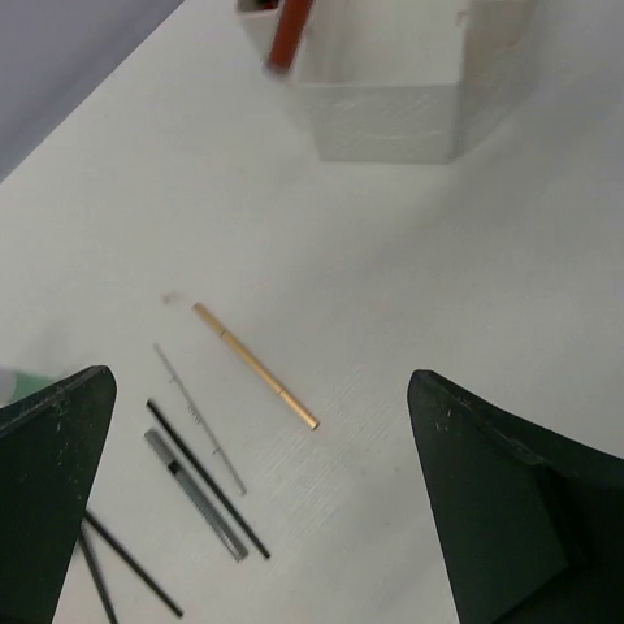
**For the black pencil at <185, 449> to come late in a sideways sweep across the picture, which side should the sweep start on, right or left?**
right

**Would nudging the black pencil at <185, 449> a little to the left in the camera's view make the gap between the black pencil at <185, 449> and the gripper smaller or larger?**
larger

**In the camera image, which side of the gold pencil at <199, 308>, left or right, is the one farther from the gripper?**
left

